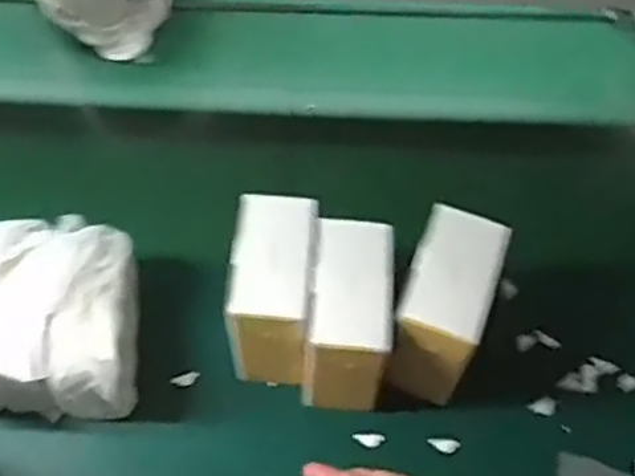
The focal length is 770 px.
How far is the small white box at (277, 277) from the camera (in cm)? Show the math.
Edges: (278, 195), (259, 381)
Physical size ≈ 18.0 cm
Size in the image = sqrt((278 - 259)^2 + (381 - 195)^2) = 187 px
Depth = focal length * physical size / size in the image = 770 * 18.0 / 187 = 74.1 cm
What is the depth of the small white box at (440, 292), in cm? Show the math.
Edges: (474, 213), (415, 397)
Physical size ≈ 18.2 cm
Size in the image = sqrt((474 - 415)^2 + (397 - 213)^2) = 193 px
Depth = focal length * physical size / size in the image = 770 * 18.2 / 193 = 72.6 cm
